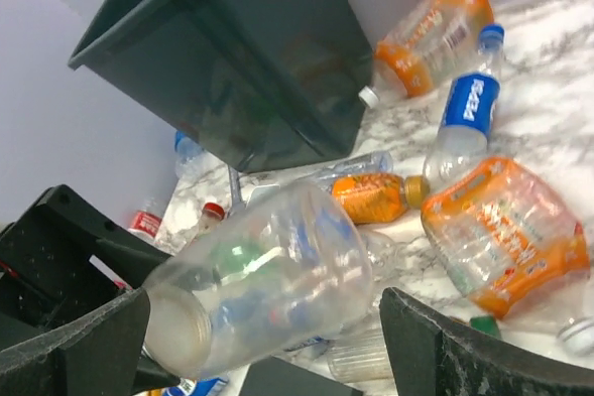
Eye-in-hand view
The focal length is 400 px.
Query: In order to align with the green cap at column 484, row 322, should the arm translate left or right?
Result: right
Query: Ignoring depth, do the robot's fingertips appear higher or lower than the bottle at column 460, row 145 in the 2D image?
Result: lower
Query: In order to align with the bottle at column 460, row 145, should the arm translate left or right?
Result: right
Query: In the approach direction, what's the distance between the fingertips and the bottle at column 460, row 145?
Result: roughly 286 mm
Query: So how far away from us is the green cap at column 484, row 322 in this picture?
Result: roughly 355 mm
